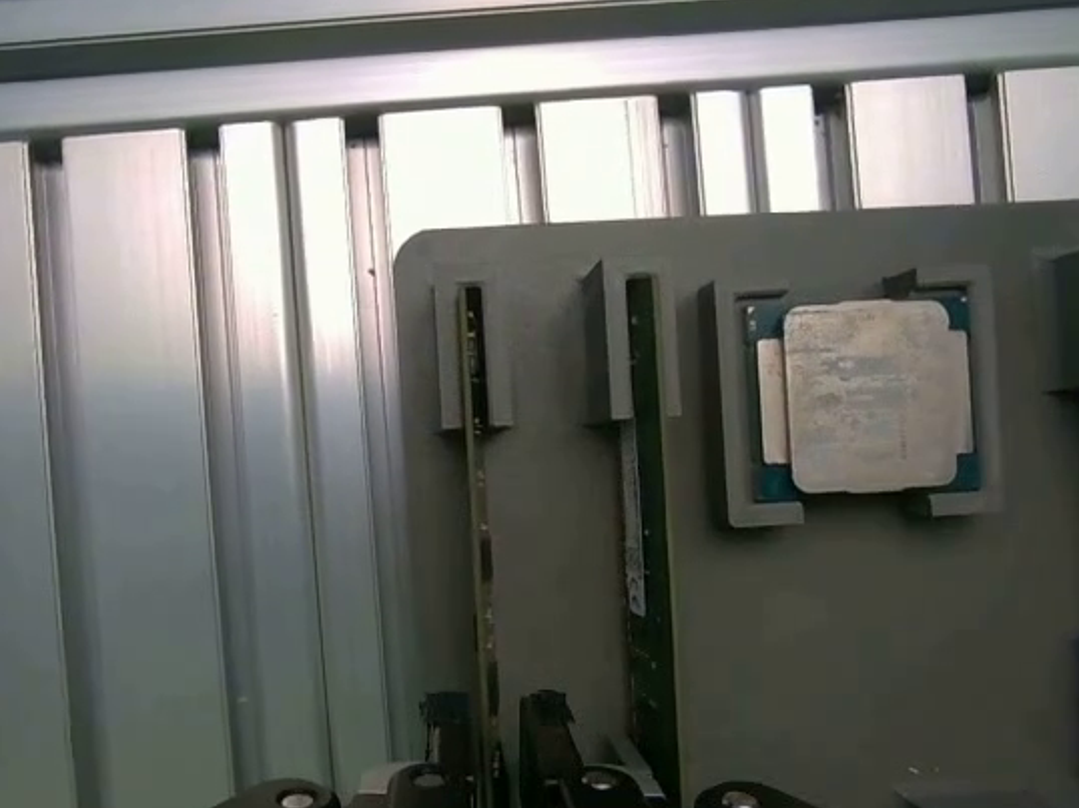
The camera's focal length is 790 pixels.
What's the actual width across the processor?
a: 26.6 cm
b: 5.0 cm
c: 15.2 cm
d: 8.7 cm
b
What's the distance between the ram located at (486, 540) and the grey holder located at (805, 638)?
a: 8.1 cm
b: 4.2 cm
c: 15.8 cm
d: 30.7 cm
a
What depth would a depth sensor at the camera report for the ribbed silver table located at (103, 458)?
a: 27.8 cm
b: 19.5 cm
b
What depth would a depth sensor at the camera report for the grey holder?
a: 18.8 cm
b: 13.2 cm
a
